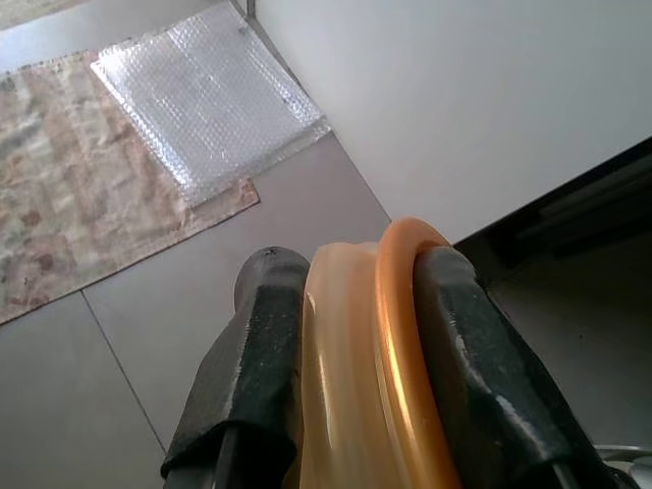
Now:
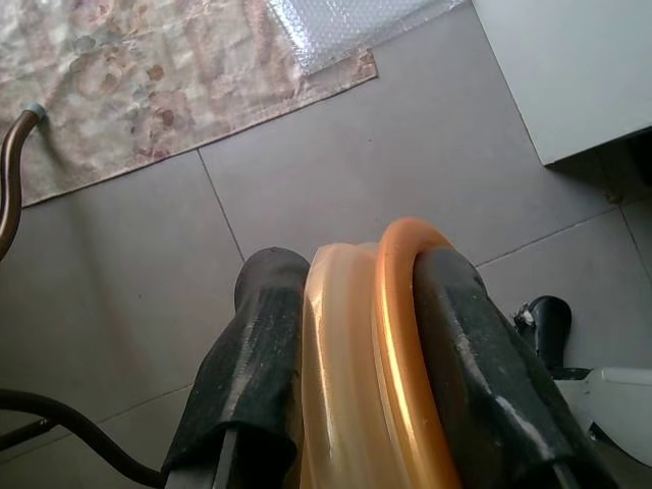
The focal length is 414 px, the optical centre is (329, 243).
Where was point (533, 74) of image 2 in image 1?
[393, 190]
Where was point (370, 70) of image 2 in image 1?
[252, 197]
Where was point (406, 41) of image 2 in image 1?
[282, 169]
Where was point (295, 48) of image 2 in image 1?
[178, 184]
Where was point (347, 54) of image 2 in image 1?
[229, 185]
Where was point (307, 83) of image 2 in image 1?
[192, 214]
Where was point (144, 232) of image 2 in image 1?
[17, 391]
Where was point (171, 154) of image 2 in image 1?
[51, 299]
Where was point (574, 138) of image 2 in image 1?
hidden
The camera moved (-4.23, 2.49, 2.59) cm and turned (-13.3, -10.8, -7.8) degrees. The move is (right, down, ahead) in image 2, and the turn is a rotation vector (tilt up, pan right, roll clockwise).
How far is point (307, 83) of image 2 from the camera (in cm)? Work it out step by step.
Same point in image 1: (192, 214)
Lens distortion: small
With the camera's turn undone = (192, 214) rotated by (13.3, 10.8, 7.8) degrees = (282, 104)
Shift in x = 282 − 307 = -25 px
Pixels from centre = 282 − 329 = -47 px
Depth = (focal length × move right − pixels from centre × move ahead) / shift = (414 × (-4.23) − (-47) × 2.59) / (-25) = (-1751.22 − (-121.73)) / (-25) = -1629.49 / (-25) = 65.2 cm
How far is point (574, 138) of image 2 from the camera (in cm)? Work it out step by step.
Same point in image 1: hidden, so can't triangulate
Depth ≈ 55.0 cm
